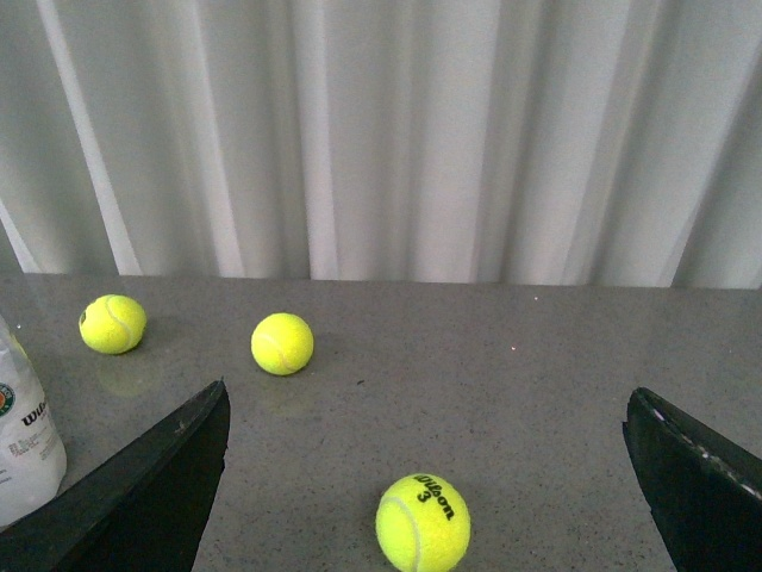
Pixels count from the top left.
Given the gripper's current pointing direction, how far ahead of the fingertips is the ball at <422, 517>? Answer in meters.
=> Approx. 0.117 meters
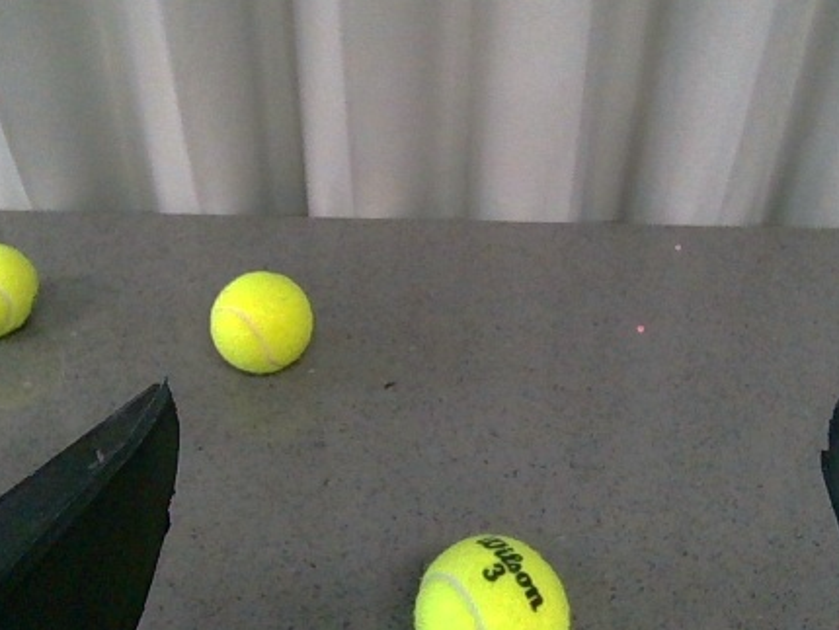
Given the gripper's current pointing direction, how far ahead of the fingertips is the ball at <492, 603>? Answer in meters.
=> Approx. 0.118 meters
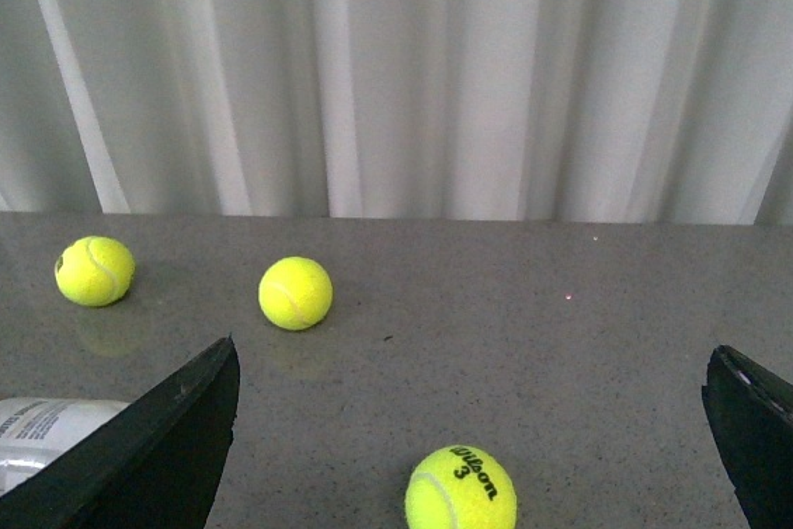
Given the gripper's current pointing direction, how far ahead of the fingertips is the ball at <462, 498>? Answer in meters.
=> Approx. 0.118 meters
